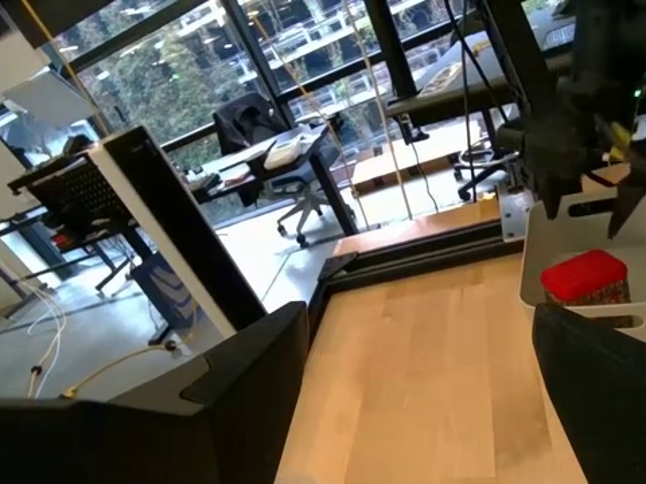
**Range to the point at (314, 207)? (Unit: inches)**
122.5

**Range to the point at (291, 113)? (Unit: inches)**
135.7

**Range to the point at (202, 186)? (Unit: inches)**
86.9

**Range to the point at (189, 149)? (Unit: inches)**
143.5

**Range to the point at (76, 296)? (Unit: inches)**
169.9

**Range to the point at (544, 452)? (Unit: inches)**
13.1

